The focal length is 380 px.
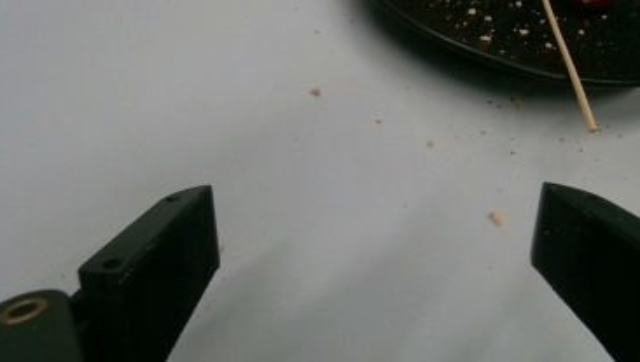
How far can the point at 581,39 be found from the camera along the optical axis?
198 mm

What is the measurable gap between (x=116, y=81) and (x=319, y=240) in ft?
0.384

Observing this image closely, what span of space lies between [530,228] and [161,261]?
0.127 metres

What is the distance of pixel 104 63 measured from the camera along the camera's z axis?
0.176 m

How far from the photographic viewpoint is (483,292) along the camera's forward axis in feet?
0.402

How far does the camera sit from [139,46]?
0.185m

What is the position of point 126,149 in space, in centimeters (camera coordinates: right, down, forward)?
(-7.4, -1.2, 14.8)

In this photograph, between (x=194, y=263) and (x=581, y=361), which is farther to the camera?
(x=581, y=361)

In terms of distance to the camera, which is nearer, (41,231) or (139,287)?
(139,287)

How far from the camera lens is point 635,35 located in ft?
0.652

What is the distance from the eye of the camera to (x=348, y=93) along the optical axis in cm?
17.5

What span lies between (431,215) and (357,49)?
10.1cm

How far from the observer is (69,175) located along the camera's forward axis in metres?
0.140

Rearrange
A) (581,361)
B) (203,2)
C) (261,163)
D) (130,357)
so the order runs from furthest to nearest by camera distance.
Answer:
(203,2) → (261,163) → (581,361) → (130,357)

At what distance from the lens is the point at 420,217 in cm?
13.8

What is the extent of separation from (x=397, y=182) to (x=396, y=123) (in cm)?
3.2

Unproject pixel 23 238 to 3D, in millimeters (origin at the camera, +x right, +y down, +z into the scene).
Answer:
(-95, 18, 125)

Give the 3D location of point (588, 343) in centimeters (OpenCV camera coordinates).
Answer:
(8.4, 5.1, 11.5)

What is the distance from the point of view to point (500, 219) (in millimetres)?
140

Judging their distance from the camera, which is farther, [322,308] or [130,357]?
[322,308]

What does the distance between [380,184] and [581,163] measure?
9.1 cm

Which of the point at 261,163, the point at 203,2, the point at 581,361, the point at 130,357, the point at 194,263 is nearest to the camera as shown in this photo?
the point at 130,357

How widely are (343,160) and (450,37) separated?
7.6 centimetres
